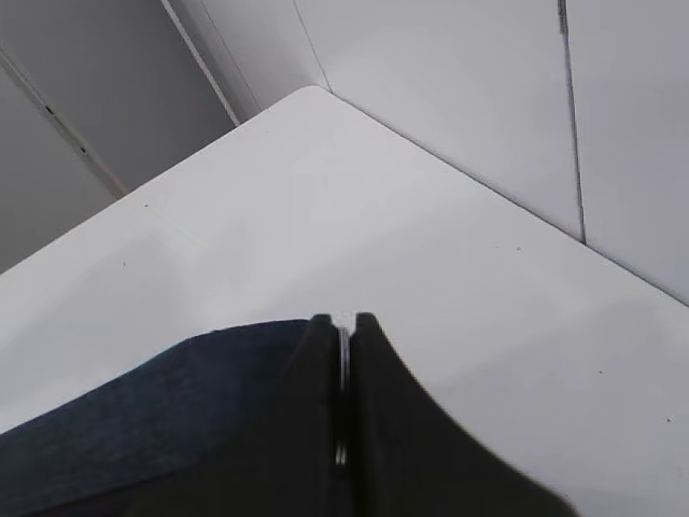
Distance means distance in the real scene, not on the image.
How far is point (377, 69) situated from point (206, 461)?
1.660ft

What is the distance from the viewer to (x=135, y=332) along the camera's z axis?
51.5 cm

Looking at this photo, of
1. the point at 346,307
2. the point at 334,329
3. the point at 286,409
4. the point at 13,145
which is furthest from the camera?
the point at 13,145

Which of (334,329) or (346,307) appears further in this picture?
(346,307)

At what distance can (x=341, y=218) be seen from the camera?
0.53m

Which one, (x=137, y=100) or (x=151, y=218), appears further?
(x=137, y=100)

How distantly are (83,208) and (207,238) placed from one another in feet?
2.53

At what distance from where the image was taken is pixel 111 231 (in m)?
0.68

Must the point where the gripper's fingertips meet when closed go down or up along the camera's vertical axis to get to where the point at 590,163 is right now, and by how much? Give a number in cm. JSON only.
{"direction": "up", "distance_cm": 7.3}

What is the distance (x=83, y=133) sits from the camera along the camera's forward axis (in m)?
1.13

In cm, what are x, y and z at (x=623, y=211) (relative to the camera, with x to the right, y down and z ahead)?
(17.6, -1.7, 33.7)

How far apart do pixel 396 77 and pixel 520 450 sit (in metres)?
0.34

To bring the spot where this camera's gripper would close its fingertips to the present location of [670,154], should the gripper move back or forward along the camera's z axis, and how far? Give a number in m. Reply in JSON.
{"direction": "forward", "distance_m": 0.161}

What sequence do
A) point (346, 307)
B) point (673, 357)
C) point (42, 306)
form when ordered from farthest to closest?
1. point (42, 306)
2. point (346, 307)
3. point (673, 357)

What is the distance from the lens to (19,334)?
588mm

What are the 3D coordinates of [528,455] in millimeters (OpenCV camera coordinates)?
(104, 124, 305)

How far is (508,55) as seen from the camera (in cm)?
34.6

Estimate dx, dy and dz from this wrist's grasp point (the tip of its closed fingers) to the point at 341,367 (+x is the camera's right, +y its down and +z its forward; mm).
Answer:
(0, -1, -22)

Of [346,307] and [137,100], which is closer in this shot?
[346,307]

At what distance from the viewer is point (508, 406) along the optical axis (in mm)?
328

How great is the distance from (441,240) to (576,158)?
13.7 centimetres

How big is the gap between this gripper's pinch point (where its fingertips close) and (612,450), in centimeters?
24.2

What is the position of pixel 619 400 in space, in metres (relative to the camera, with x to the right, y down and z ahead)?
(0.158, 0.094, 0.308)

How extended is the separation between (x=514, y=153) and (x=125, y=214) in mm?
519

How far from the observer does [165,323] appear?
509mm

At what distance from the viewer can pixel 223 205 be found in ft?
2.07

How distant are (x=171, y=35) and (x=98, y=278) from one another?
2.401ft
